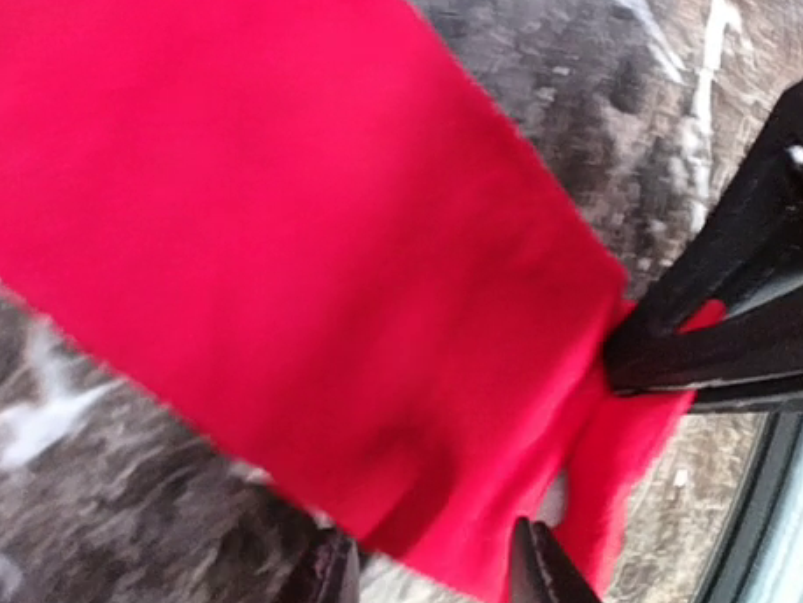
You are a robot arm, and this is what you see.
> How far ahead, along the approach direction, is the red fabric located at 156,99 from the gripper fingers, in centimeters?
2.5
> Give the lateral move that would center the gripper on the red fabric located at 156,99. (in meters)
left by 0.043
